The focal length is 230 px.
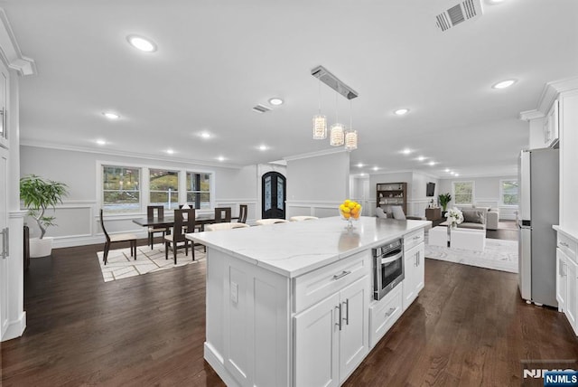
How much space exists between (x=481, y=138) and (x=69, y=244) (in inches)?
381

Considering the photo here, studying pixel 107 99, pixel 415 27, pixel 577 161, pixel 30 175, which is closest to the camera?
pixel 415 27

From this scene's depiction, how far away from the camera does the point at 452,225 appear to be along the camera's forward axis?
211 inches

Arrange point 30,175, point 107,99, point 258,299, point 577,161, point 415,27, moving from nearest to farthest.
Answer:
point 258,299 → point 415,27 → point 577,161 → point 107,99 → point 30,175

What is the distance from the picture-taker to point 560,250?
2.37m

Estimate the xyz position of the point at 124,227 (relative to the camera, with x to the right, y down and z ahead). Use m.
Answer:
(-4.45, 0.91, 6.29)

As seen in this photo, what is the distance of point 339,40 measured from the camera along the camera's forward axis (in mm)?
1753

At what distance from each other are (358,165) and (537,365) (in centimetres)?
808

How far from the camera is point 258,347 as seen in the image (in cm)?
132

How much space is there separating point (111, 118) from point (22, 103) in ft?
3.02

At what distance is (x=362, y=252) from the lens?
171 centimetres

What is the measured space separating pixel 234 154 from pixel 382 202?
8486 millimetres

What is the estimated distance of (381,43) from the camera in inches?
71.0

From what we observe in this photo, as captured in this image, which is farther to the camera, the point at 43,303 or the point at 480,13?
the point at 43,303

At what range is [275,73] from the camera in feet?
7.43

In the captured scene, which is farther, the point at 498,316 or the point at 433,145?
the point at 433,145

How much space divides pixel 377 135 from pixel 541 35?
115 inches

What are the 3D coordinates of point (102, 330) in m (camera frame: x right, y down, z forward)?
(-1.73, 1.27, 2.16)

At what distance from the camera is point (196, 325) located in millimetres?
2266

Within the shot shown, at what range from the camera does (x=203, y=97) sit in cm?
283

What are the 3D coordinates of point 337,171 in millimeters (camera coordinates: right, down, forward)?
(1279, -586, 6160)

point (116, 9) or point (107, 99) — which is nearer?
point (116, 9)

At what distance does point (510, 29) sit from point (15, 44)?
12.0ft
